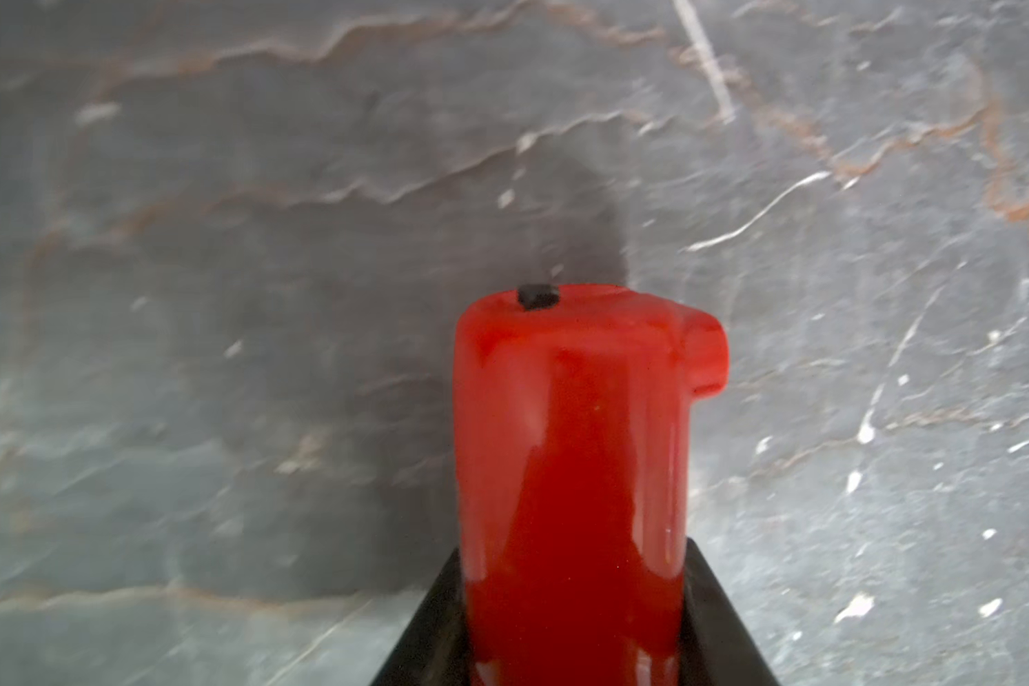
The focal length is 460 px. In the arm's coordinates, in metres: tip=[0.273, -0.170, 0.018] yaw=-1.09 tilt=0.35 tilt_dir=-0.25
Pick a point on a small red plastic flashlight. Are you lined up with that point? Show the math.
Small red plastic flashlight: pixel (572, 431)
Where the gripper would land: (574, 571)
Offset right in the picture ≈ -0.006 m
Offset up in the picture ≈ 0.042 m
Picture right, in the arm's axes = (cos(yaw), sin(yaw)) = (cos(-1.09), sin(-1.09)) = (0.462, -0.887)
Picture up, in the arm's axes = (-sin(yaw), cos(yaw)) = (0.887, 0.462)
Move = offset right · picture right + offset up · picture up = -0.006 · (0.462, -0.887) + 0.042 · (0.887, 0.462) = (0.034, 0.025) m
Goal = tip + move = (0.273, -0.170) + (0.034, 0.025) = (0.307, -0.145) m
Length of the move = √(0.034² + 0.025²) = 0.042 m
Lined up (within 0.02 m)? 0.042 ≥ 0.02, so no
